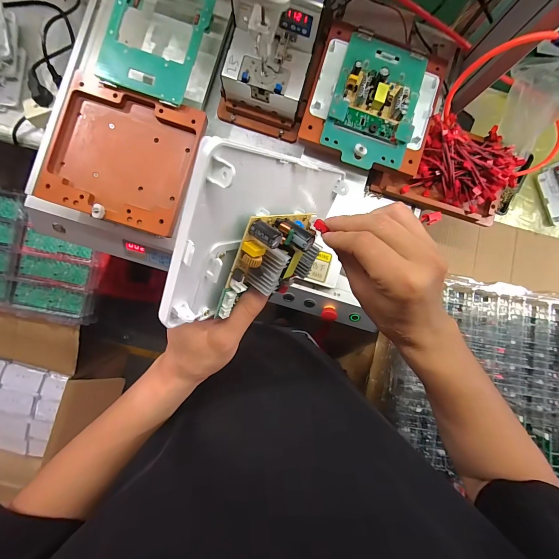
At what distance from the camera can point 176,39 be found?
1.560 ft

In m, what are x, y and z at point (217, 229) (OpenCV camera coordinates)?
(-0.040, -0.033, 0.188)

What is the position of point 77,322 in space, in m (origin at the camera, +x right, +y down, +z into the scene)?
(-0.625, 0.132, 0.911)

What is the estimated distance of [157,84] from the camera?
43.0 cm

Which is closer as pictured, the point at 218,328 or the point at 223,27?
the point at 218,328

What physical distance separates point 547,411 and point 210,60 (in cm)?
81.5

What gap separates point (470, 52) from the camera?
0.51 m

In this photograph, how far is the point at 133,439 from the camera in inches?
10.69

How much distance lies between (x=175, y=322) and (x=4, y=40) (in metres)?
0.78

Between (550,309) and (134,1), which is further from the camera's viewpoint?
(550,309)

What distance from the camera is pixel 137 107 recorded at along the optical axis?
1.457 feet

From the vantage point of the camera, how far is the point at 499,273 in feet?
2.07

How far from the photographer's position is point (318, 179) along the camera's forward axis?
0.25 meters

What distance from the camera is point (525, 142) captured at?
56.8 cm

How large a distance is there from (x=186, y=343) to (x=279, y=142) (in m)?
0.41

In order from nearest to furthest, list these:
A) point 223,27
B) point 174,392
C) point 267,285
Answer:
point 267,285, point 174,392, point 223,27

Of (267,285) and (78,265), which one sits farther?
(78,265)

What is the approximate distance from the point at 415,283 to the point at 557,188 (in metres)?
0.76

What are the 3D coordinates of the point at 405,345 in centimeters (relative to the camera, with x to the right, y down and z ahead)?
(11.4, 5.9, 26.0)

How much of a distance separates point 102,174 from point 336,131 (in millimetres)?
371

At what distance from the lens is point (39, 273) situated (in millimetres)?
909

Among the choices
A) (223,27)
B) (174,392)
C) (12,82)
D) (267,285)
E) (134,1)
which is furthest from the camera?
(12,82)

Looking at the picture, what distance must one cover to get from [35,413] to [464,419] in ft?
4.72
